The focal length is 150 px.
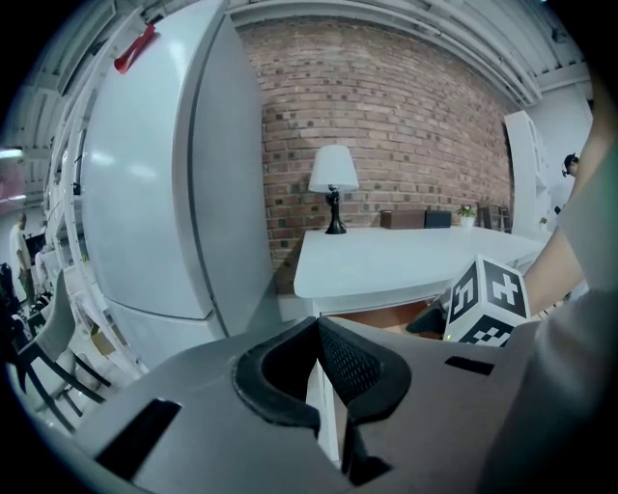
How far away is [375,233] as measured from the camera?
59.4 centimetres

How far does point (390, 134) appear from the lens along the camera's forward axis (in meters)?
0.638

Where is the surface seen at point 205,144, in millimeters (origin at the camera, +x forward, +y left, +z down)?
(220, 214, -205)

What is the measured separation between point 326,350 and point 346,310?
0.209m

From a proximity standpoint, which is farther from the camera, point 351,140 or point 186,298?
point 351,140

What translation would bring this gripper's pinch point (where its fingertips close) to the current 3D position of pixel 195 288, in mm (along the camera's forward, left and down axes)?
(84, 195, 15)

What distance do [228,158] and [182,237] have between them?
0.263 metres

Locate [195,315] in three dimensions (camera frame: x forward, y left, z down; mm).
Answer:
(199, 200, 119)

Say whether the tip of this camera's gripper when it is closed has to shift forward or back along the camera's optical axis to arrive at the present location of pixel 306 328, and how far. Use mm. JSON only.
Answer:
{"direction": "back", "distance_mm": 19}

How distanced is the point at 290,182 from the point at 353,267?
59.9 centimetres

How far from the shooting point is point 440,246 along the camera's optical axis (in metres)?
0.359

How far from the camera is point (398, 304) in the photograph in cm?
28.4

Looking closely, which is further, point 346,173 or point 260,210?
point 260,210

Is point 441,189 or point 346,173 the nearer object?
point 346,173

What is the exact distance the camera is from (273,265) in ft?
2.684

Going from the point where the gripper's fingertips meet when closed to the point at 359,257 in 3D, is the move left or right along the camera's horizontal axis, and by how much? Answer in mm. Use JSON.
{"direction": "right", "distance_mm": 102}

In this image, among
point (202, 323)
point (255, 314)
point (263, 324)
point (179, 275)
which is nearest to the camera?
point (179, 275)

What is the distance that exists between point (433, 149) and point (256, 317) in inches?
50.76

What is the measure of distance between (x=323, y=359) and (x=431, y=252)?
1.246 ft

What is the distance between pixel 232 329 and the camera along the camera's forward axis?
0.993ft

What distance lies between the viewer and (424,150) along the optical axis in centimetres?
65.3

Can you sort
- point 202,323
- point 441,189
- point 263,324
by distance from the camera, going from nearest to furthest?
1. point 202,323
2. point 263,324
3. point 441,189

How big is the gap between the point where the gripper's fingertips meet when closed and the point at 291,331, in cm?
3.4

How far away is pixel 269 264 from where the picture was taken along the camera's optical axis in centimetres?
73.2

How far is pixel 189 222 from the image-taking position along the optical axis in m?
0.197

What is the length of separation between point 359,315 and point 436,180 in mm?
958

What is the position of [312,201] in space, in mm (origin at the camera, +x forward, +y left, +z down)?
(733, -3, -230)
